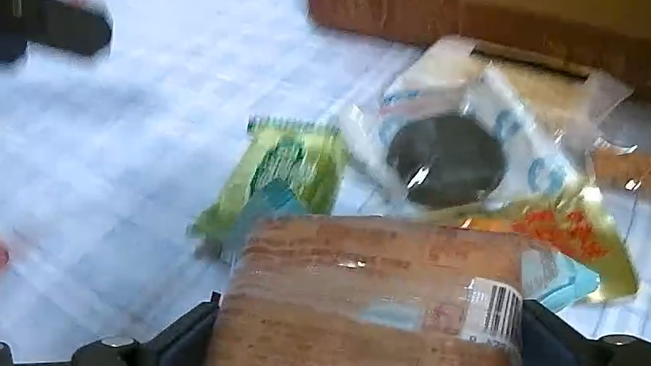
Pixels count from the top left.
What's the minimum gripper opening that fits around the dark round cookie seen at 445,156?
~4.4 cm.
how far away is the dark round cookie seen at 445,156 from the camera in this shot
~23.1 cm.
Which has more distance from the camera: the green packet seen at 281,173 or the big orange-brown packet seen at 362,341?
The green packet.
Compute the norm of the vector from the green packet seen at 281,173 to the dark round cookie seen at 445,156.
~6.4 cm.
